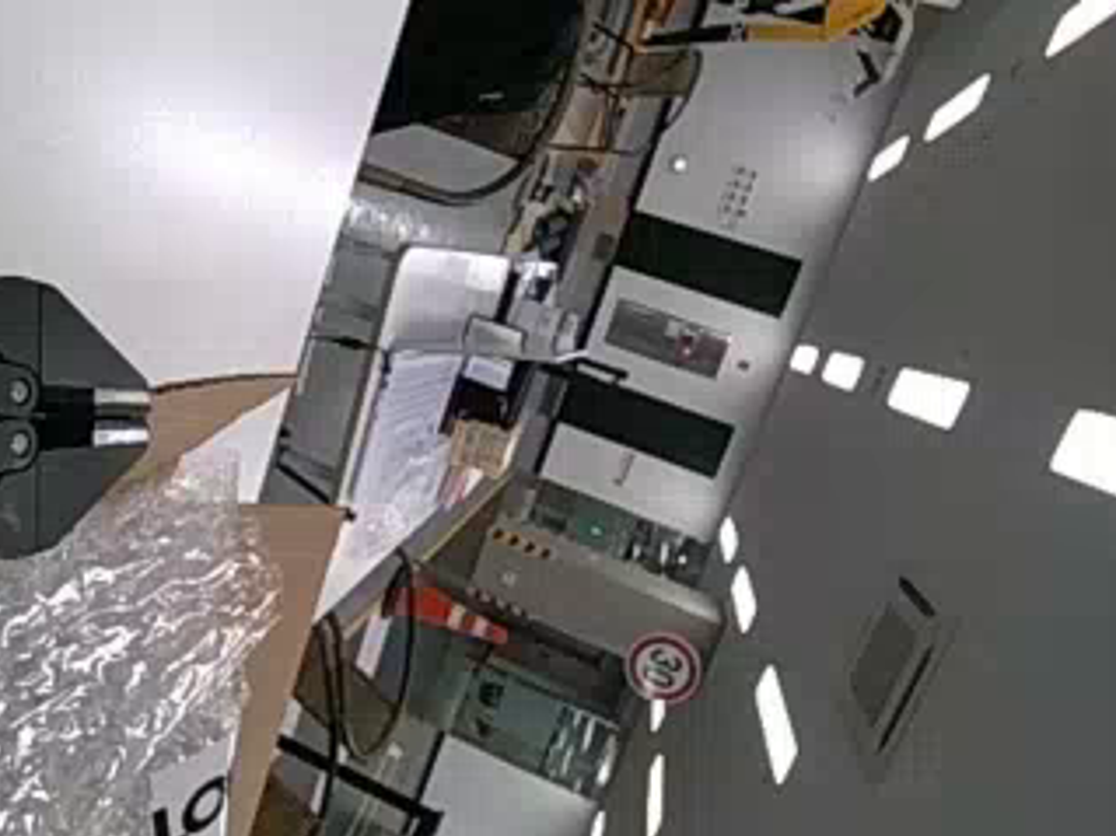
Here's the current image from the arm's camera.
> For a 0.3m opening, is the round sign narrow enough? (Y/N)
N
